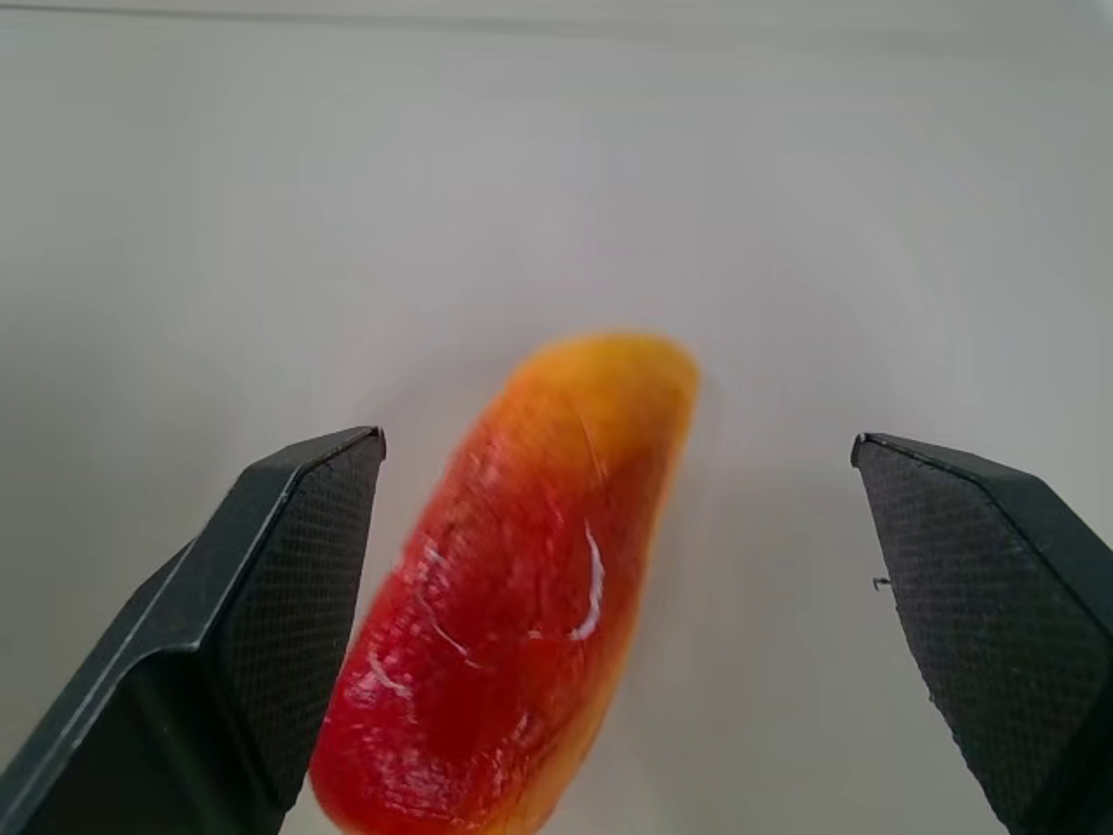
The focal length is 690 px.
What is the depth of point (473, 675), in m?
0.116
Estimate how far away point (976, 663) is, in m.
0.073
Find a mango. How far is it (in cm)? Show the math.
Pixel: (513, 609)
Edges: (406, 547), (633, 636)
Span in pixels = √((633 - 406)² + (636 - 547)²) = 244 px
Physical span ≈ 4.6 cm
Distance = focal length · physical span / span in pixels = 690 · 4.6 / 244 = 13.0 cm
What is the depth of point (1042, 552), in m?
0.065
